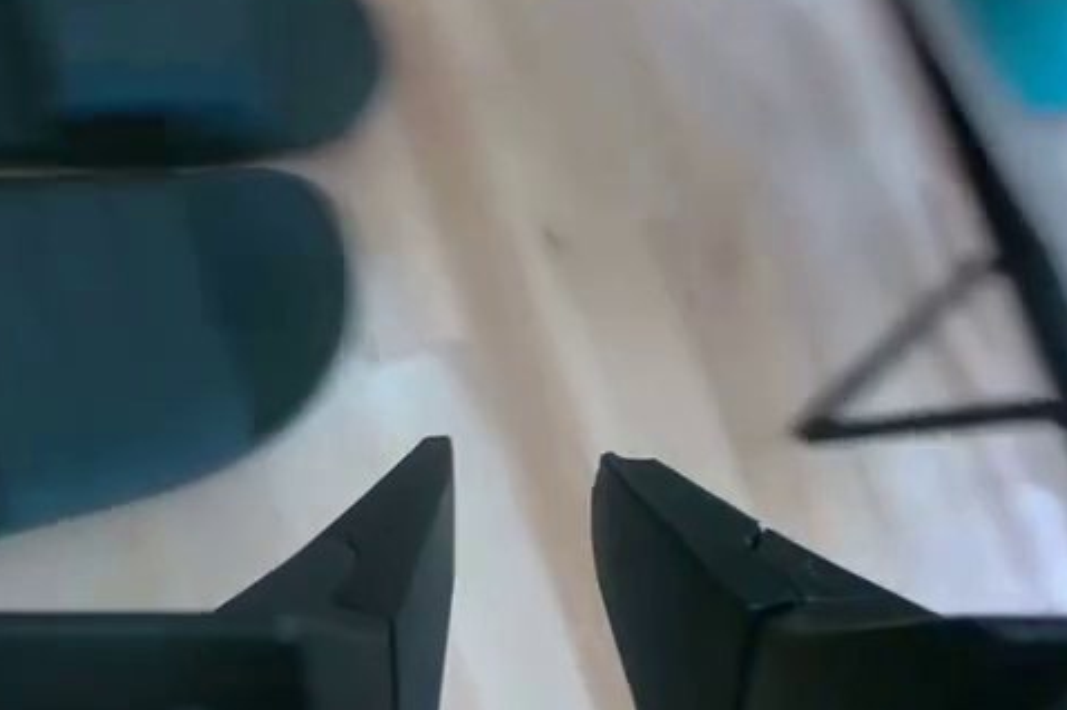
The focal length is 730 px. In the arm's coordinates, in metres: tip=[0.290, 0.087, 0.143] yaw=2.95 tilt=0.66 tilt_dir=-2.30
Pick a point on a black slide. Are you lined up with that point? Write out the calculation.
Black slide: pixel (16, 367)
Where the gripper would land if lowered vertically: (315, 470)
Offset right in the image: about -0.088 m
Offset up in the image: about 0.024 m
Image right, in the arm's axes = (cos(yaw), sin(yaw)) = (cos(2.95), sin(2.95)) = (-0.982, 0.190)
Image up, in the arm's axes = (-sin(yaw), cos(yaw)) = (-0.190, -0.982)
Move = offset right * image right + offset up * image up = -0.088 * (-0.982, 0.190) + 0.024 * (-0.190, -0.982) = (0.082, -0.040) m
New position = tip + move = (0.290, 0.087) + (0.082, -0.040) = (0.372, 0.047) m
Distance to move = sqrt(0.082^2 + (-0.040)^2) = 0.091 m
Lined up (within 0.02 m)? 0.091 >= 0.02, so no
